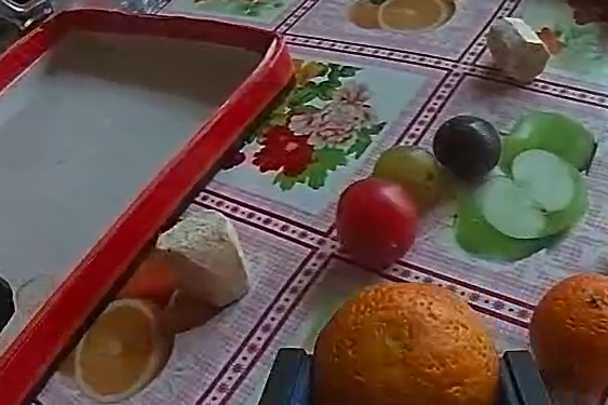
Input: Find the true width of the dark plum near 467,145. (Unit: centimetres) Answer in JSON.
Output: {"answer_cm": 2.8}
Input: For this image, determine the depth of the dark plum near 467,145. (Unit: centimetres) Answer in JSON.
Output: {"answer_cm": 26.7}
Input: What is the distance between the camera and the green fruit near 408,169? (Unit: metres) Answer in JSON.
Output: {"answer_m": 0.258}
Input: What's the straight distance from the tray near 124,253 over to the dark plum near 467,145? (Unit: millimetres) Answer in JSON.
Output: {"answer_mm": 146}
